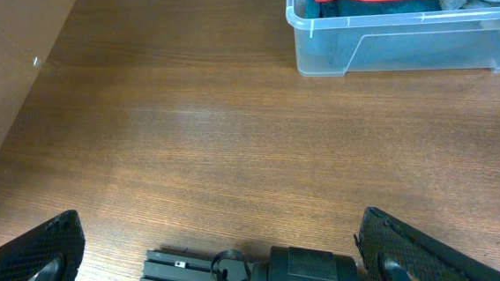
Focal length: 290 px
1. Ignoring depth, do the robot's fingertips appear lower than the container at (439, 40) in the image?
Yes
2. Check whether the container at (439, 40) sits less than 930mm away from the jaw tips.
Yes
